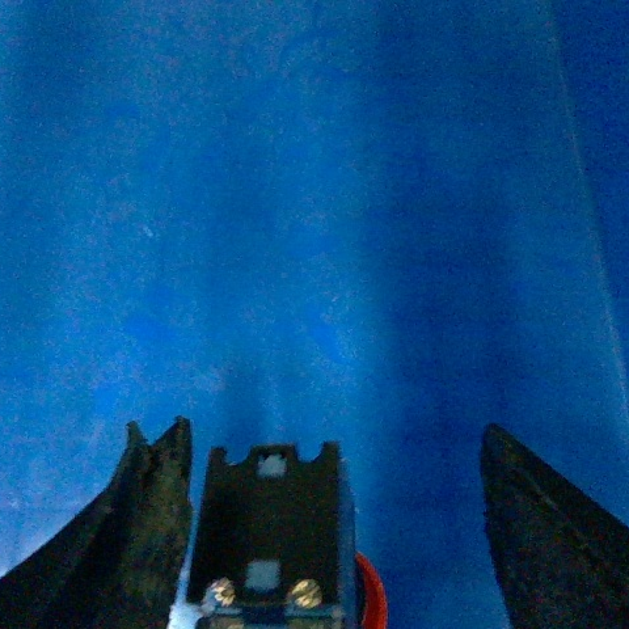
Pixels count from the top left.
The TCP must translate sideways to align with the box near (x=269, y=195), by 2 cm to the left.
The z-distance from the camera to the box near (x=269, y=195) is 25 cm.
